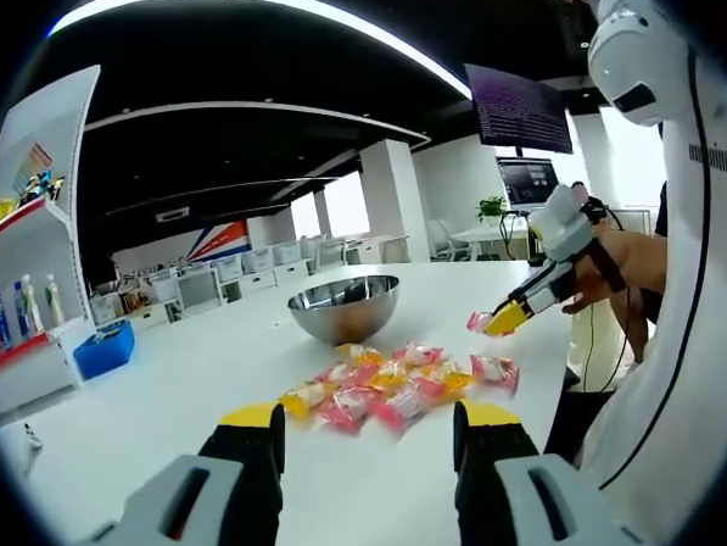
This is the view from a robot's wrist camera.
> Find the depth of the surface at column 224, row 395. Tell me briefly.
Roughly 0.31 m.
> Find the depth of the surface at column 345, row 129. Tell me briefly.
Roughly 3.76 m.
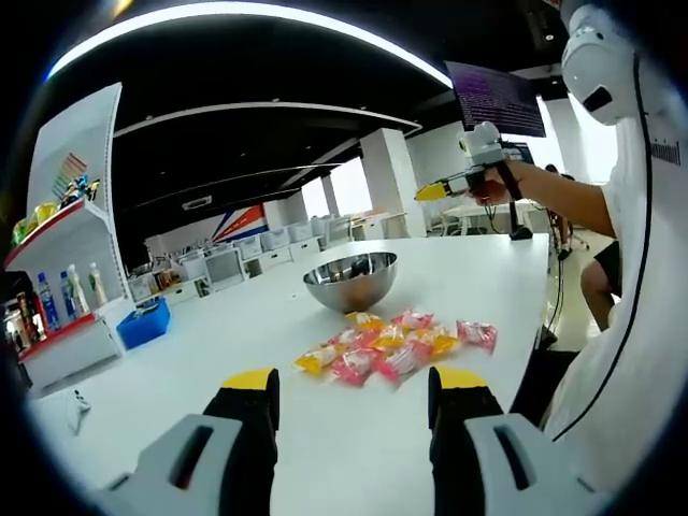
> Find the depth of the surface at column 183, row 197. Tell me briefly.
Roughly 4.37 m.
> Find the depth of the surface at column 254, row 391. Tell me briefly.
Roughly 0.08 m.
